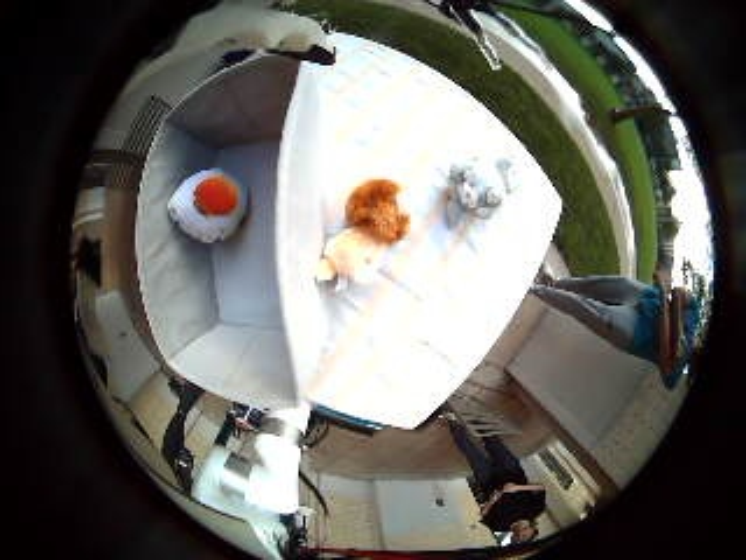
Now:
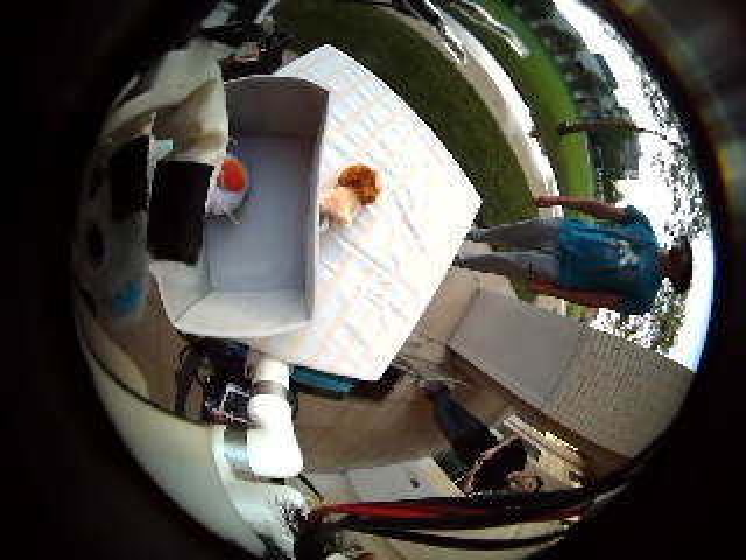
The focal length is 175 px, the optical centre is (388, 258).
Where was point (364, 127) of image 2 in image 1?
[395, 112]
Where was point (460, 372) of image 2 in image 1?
[516, 395]
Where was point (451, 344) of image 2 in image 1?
[510, 368]
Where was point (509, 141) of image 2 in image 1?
[569, 133]
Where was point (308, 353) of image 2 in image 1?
[332, 393]
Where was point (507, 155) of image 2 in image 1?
[570, 149]
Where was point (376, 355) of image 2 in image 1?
[416, 408]
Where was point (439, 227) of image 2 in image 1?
[511, 245]
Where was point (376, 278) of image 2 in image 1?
[420, 321]
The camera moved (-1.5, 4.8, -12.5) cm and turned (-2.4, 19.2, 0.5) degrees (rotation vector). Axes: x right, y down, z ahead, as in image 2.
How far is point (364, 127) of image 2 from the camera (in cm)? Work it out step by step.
In image 1: (395, 112)
Lens distortion: too large to triangulate
Estimated depth ≈ 35.4 cm
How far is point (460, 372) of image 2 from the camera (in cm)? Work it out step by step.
In image 1: (516, 395)
Lens distortion: too large to triangulate
Estimated depth ≈ 205.2 cm
